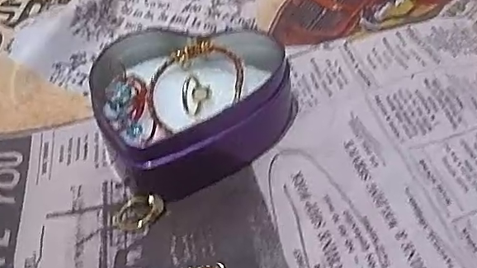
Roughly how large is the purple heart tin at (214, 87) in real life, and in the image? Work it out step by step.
Actual size ~ 9.4 cm
Edge pixels: (105, 139), (285, 55)
Apparent size = sqrt((285 - 105)**2 + (139 - 55)**2) = 199 px
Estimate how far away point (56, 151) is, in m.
0.263
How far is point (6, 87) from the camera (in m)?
0.288
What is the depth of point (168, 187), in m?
0.223
